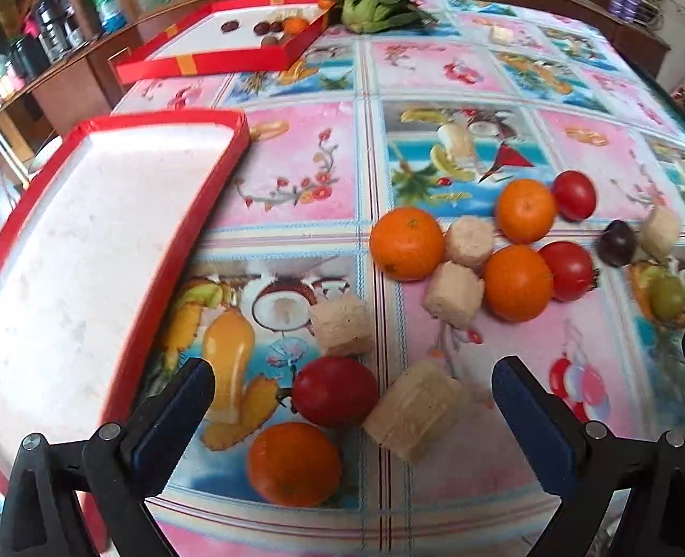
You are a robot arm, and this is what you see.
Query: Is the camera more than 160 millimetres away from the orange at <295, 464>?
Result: No.
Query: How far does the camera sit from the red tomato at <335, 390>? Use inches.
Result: Its depth is about 4.6 inches.
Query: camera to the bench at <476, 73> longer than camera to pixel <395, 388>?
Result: Yes.
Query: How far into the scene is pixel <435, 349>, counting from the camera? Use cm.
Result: Somewhere near 14.7 centimetres.
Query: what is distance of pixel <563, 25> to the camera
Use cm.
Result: The camera is 35.8 centimetres from pixel <563, 25>.
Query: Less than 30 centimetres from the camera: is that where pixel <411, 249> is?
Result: Yes.
